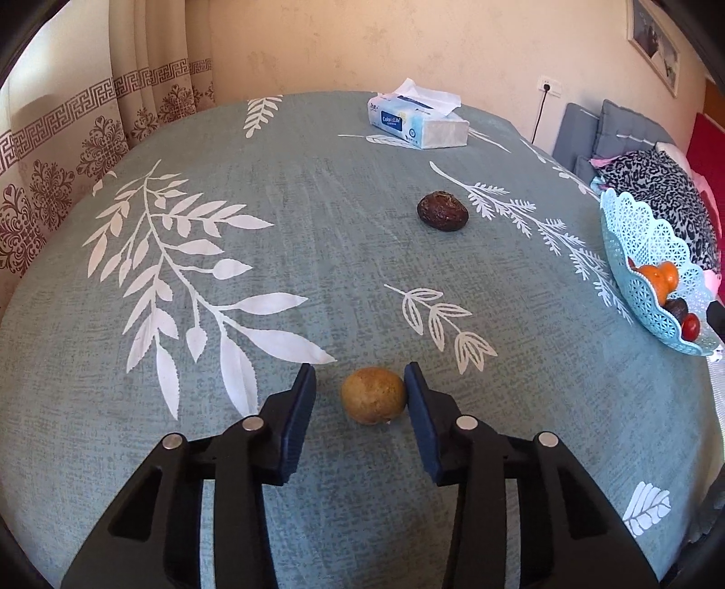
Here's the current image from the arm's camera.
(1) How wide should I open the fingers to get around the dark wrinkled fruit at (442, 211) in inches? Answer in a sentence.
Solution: In reality, the dark wrinkled fruit at (442, 211) is 1.5 inches wide.
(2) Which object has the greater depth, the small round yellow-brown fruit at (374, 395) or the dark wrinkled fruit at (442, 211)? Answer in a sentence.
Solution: Depth comparison of the small round yellow-brown fruit at (374, 395) and the dark wrinkled fruit at (442, 211): the farther is the dark wrinkled fruit.
